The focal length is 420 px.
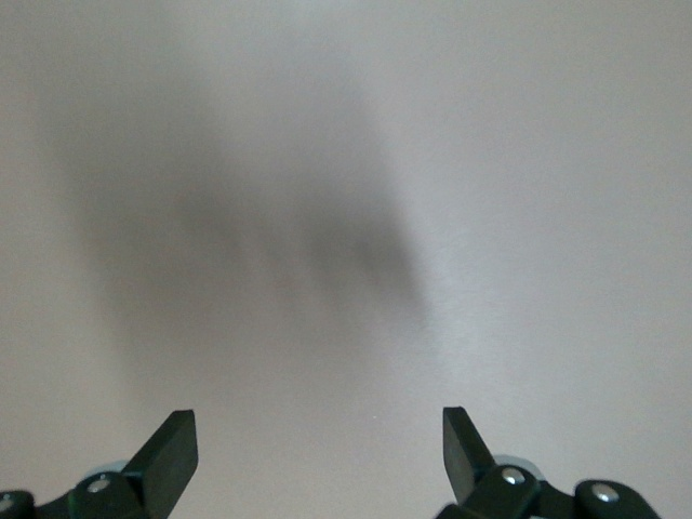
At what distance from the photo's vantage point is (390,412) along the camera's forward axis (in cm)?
33.2

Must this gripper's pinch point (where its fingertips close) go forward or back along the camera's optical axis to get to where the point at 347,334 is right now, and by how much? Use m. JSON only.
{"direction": "forward", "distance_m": 0.171}

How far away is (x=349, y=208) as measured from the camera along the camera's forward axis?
1.094ft

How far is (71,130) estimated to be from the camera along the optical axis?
1.163 feet

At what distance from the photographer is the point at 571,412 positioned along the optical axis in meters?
0.318

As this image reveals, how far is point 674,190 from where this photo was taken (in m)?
0.309

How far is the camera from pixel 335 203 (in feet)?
1.097

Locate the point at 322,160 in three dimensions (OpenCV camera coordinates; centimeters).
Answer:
(-2.1, -8.0, 33.4)

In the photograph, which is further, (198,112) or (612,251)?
(198,112)

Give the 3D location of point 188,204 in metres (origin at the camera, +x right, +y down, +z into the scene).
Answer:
(-0.133, -0.047, 0.346)

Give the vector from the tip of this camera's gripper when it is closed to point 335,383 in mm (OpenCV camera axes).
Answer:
(0, 38, 172)

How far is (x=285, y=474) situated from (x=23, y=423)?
0.772ft

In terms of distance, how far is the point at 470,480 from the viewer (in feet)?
0.377

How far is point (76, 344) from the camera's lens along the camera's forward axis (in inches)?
14.06

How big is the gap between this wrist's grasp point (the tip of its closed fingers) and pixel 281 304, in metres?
0.183

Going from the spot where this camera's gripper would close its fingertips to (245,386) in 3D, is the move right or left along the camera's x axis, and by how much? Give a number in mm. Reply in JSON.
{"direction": "left", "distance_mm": 74}

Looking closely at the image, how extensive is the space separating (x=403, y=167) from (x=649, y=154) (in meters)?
0.183

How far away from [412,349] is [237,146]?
0.216 metres

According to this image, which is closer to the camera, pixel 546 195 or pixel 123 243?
pixel 546 195

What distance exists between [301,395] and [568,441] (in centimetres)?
21.0

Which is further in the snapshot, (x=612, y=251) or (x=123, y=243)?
(x=123, y=243)

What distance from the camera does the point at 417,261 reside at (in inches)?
12.92

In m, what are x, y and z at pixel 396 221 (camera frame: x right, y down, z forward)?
(0.037, -0.031, 0.329)

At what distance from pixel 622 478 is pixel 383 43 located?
38.2 cm

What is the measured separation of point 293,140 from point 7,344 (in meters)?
0.306
